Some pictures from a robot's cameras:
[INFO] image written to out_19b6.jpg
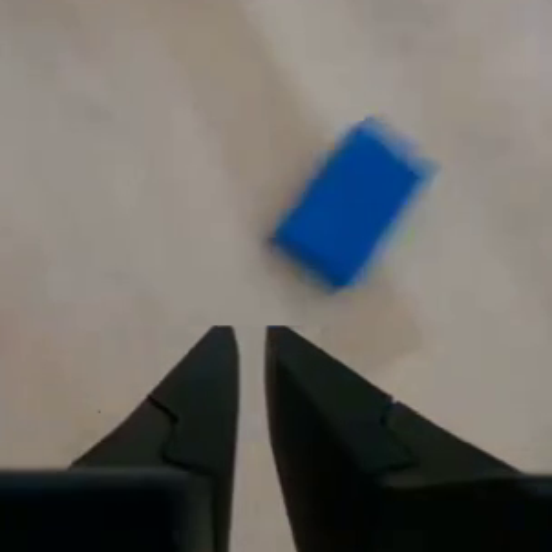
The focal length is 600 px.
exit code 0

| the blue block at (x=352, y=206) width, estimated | 3.6 cm |
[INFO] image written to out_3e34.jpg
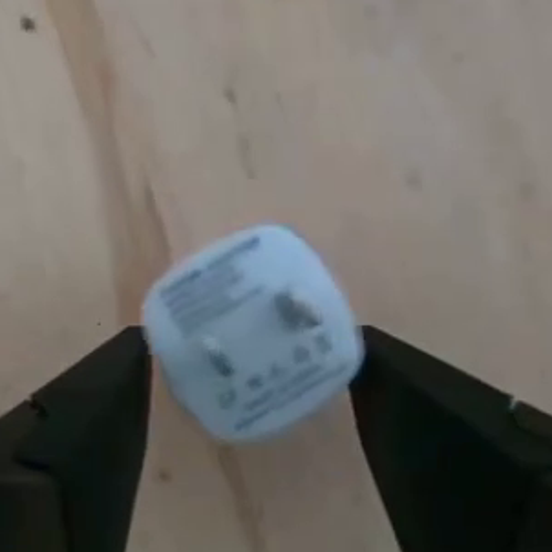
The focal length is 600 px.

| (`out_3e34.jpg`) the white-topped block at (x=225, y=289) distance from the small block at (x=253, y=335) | 0.8 cm |
